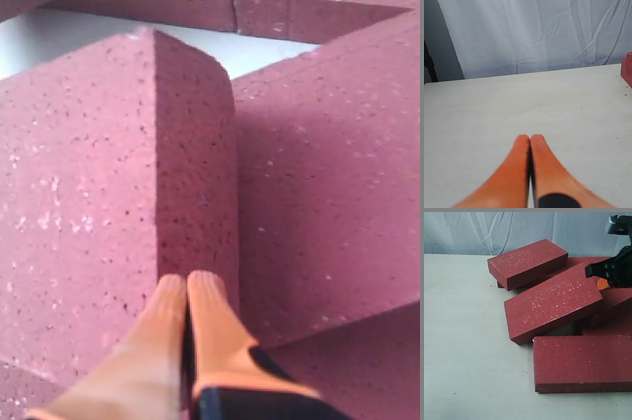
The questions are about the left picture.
**How far should I advance the hand so its fingertips are level with the tilted brick at (x=194, y=176), in inches? Tell me briefly.**
1.5 in along the approach axis.

**Please state the horizontal and vertical adjustment that aligns the gripper's axis with the tilted brick at (x=194, y=176). (in inches) Answer in a sentence.**
The offset is 0.1 in to the right and 1.0 in up.

